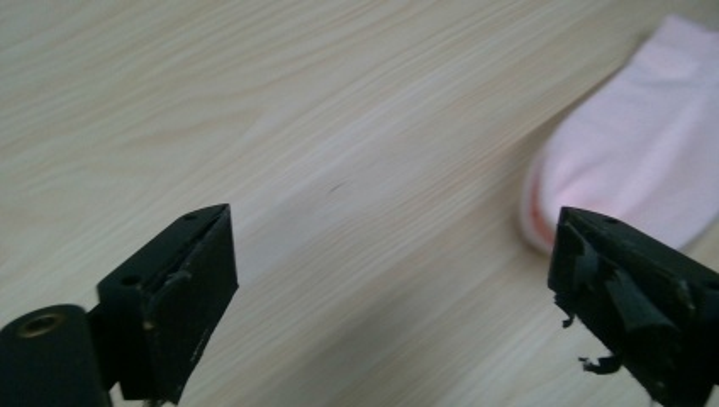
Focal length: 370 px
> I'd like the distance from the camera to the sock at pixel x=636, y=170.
176 millimetres.
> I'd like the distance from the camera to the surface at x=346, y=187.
174 millimetres.
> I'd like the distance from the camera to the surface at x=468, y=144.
185 millimetres.
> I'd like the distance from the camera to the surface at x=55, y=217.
164 millimetres.
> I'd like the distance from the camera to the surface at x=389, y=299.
154 millimetres.
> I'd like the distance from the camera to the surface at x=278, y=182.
174 millimetres.
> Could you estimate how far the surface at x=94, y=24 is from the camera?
210 millimetres.
